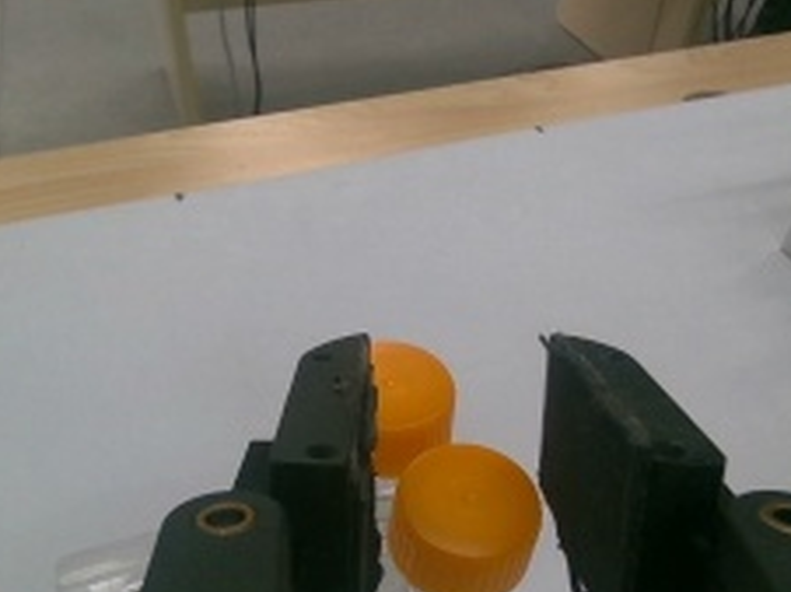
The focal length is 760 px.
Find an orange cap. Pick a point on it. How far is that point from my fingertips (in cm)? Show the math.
Where the fingertips would meet: pixel (448, 402), depth ~ 11.2 cm
Orange cap: pixel (467, 516), depth ~ 9.0 cm
Forward = object depth - fingertip depth = 9.0 - 11.2 = -2.2 cm
Right of the fingertips ~ 0.0 cm
Down from the fingertips ~ 1.3 cm
Distance = sqrt(forward**2 + right**2 + down**2) = sqrt((-2.2)**2 + 0.0**2 + 1.3**2) = 2.6 cm
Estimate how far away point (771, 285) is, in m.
0.332
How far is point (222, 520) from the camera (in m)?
0.073
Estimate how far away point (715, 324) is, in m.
0.315
